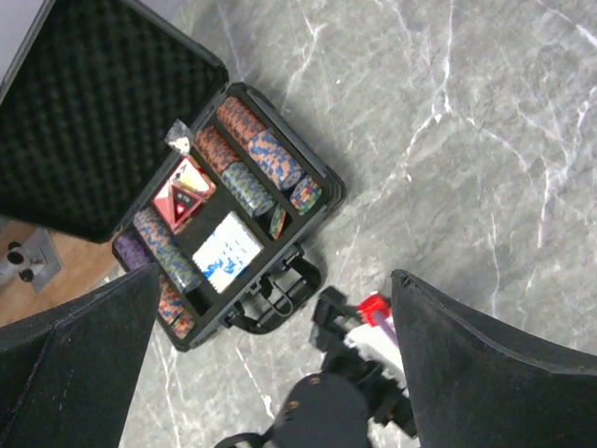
* **point (526,71) distance from viewpoint (inches):** 17
* **which nearer point (515,352) or point (259,289):** point (515,352)
* **camera-to-point (461,386) distance (inches):** 3
* **camera range to point (430,239) (inches):** 19
